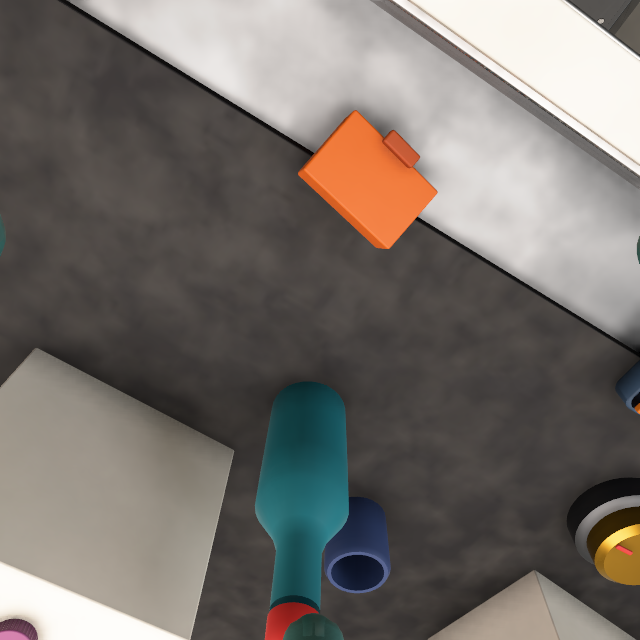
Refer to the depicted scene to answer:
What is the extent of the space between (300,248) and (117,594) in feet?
0.99

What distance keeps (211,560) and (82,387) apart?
0.28 meters

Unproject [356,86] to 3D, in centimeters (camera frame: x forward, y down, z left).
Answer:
(45.2, -18.2, -2.9)

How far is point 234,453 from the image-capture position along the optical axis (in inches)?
24.00

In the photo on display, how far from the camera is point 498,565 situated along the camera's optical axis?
0.68 m

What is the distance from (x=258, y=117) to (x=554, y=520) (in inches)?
20.70

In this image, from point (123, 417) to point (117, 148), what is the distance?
9.69 inches

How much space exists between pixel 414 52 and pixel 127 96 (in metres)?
0.22

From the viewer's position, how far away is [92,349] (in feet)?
1.82

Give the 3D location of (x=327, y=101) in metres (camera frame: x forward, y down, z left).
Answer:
(0.458, -0.173, -0.006)

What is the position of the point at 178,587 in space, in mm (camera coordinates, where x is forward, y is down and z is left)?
(449, 207, 110)

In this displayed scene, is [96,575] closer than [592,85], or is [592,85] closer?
[592,85]

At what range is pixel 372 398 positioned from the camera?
1.878 feet

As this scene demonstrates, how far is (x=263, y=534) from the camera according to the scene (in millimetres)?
665

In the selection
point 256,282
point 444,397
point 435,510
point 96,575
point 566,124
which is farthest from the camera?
point 435,510

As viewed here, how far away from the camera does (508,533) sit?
2.148ft

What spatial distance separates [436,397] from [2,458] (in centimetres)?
38.1

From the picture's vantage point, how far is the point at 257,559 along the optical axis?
68.5 centimetres

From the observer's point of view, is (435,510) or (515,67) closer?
(515,67)

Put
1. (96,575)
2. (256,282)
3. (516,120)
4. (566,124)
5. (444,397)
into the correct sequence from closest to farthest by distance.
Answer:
(566,124) < (96,575) < (516,120) < (256,282) < (444,397)

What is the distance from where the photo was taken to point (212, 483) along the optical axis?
0.55 meters

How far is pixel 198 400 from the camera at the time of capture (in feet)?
1.90

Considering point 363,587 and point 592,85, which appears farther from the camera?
point 363,587
